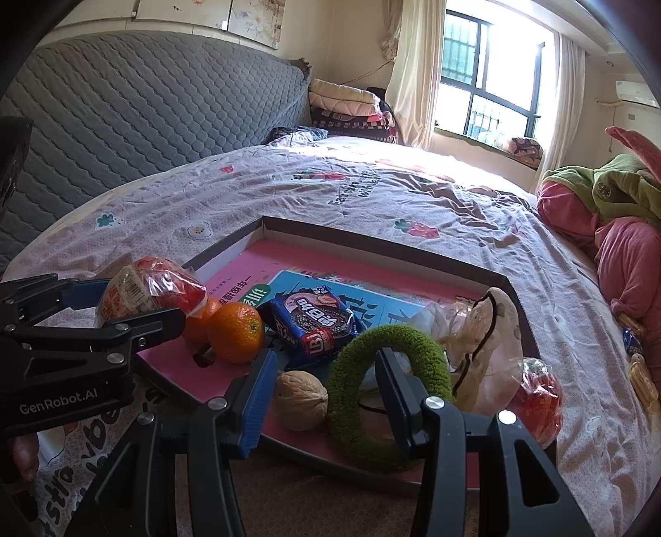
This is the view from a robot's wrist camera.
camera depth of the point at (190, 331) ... 15.6 centimetres.
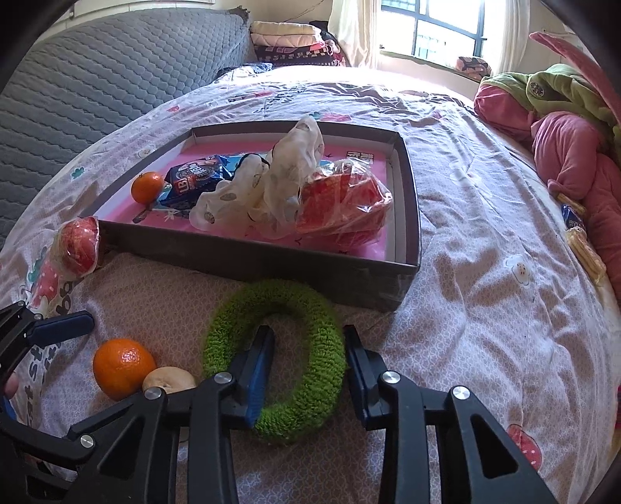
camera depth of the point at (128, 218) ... 18.9 centimetres.
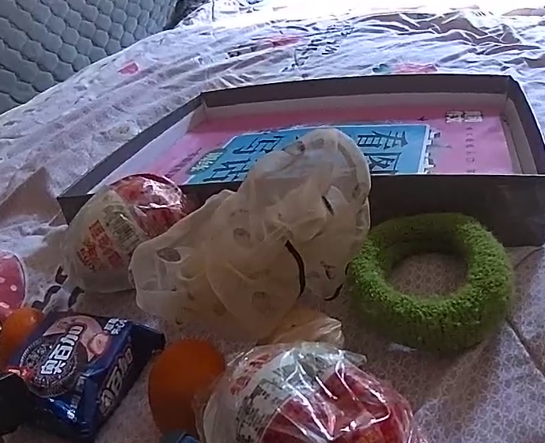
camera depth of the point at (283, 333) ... 17.3 centimetres.
